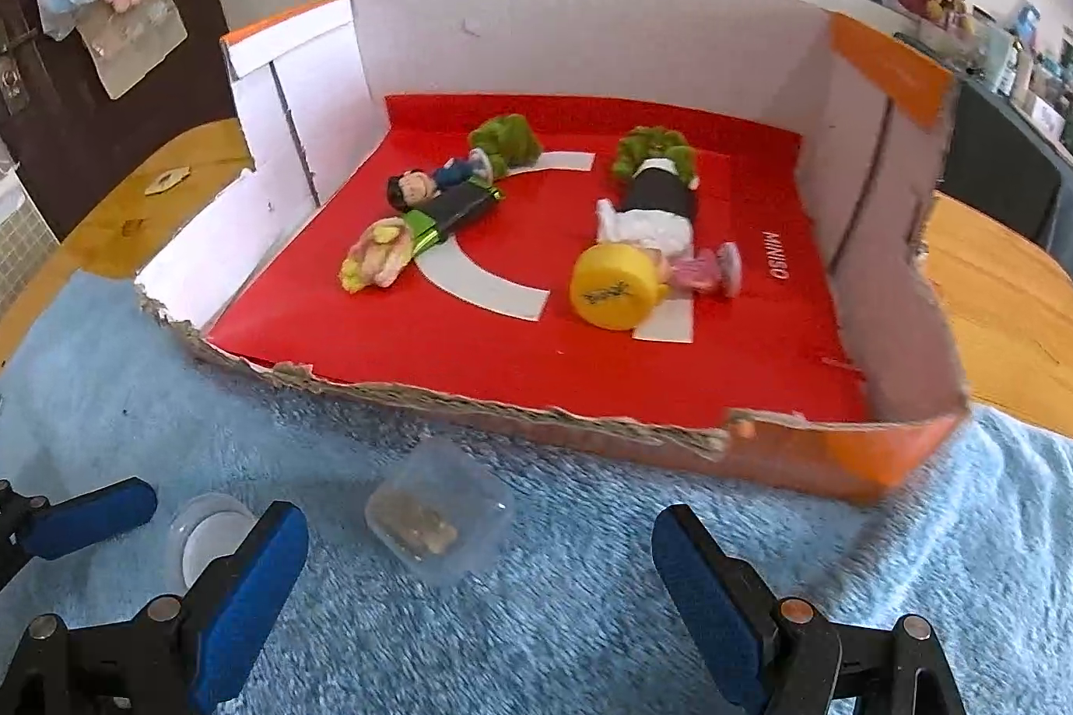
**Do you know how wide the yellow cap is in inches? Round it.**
Roughly 1 inch

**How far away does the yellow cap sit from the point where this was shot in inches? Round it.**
Roughly 6 inches

